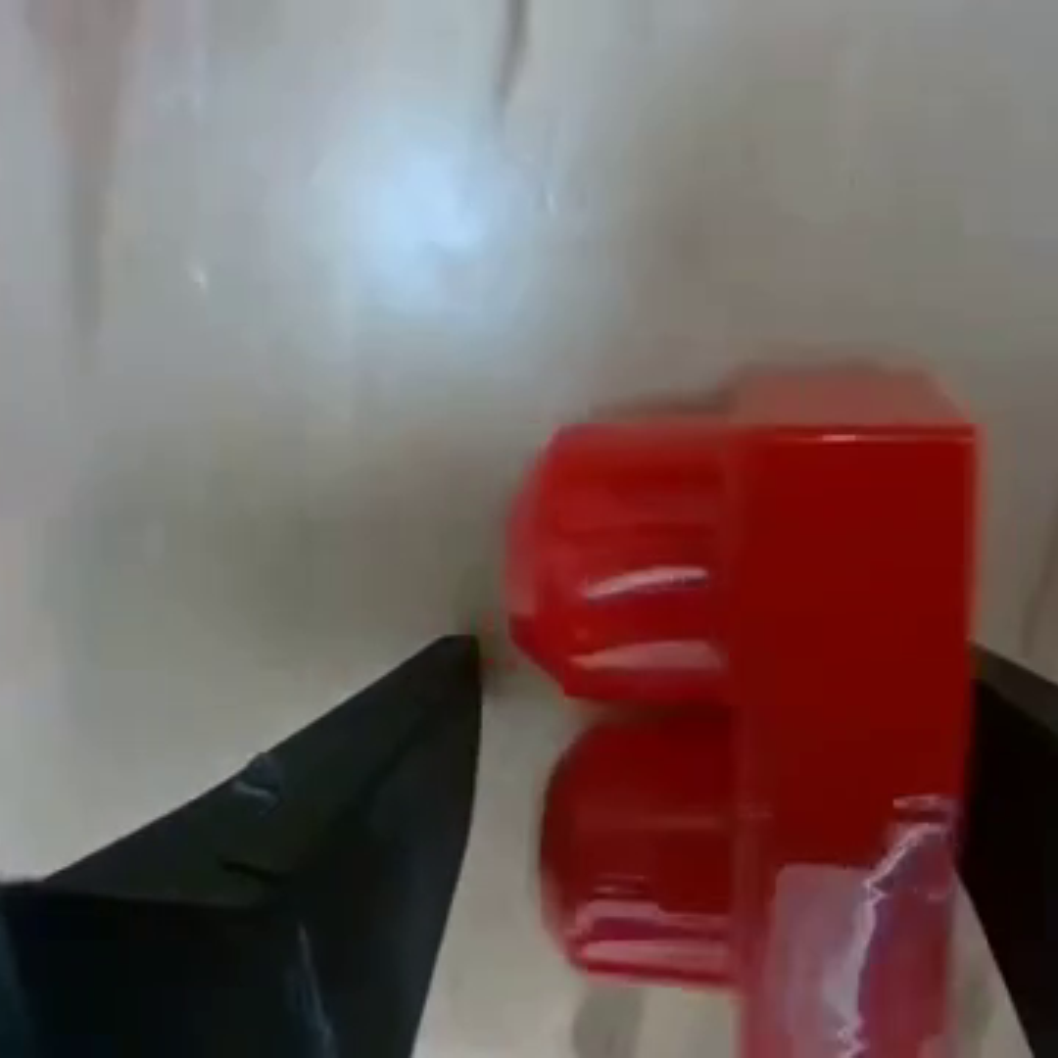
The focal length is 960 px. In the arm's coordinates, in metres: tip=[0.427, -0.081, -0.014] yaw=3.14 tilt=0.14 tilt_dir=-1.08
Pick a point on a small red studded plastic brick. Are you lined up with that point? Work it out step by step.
Small red studded plastic brick: at (768, 662)
Spot straight below the gripper: (723, 683)
Offset right in the image ≈ 0.002 m
Offset up in the image ≈ 0.014 m
Image right, in the arm's axes = (cos(yaw), sin(yaw)) = (cos(3.14), sin(3.14)) = (-1.000, 0.002)
Image up, in the arm's axes = (-sin(yaw), cos(yaw)) = (-0.002, -1.000)
Move = offset right × image right + offset up × image up = 0.002 × (-1.000, 0.002) + 0.014 × (-0.002, -1.000) = (-0.002, -0.014) m
Goal = tip + move = (0.427, -0.081) + (-0.002, -0.014) = (0.425, -0.095) m
Distance to move = √((-0.002)² + (-0.014)²) = 0.014 m
Lined up (within 0.02 m)? 0.014 < 0.02, so yes
